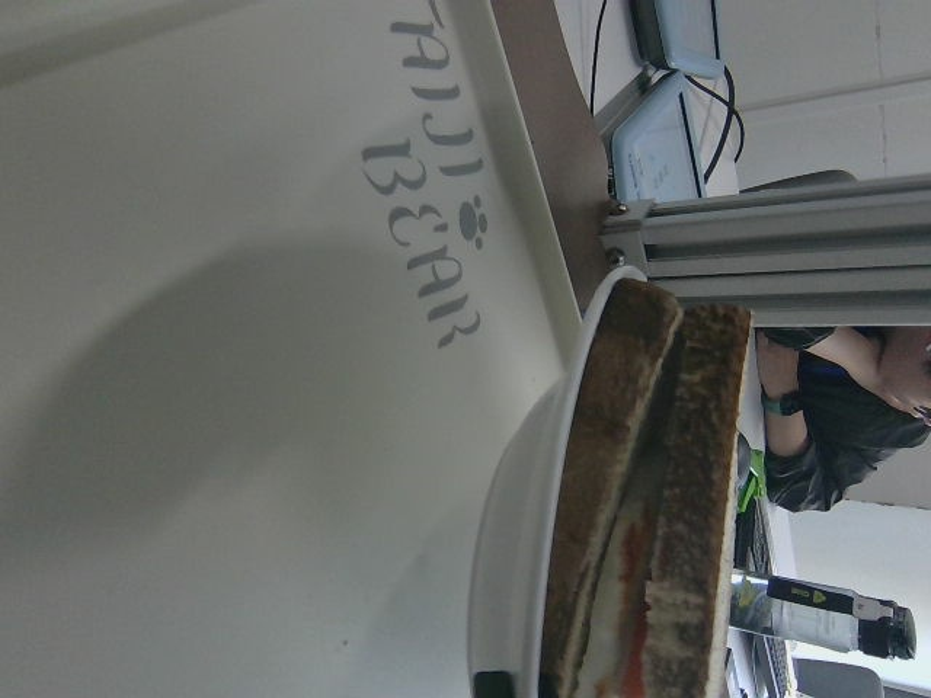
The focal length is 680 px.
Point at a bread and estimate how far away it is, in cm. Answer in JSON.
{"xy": [655, 473], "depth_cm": 14.0}
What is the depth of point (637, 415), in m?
0.14
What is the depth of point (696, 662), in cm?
12.2
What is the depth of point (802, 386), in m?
1.15
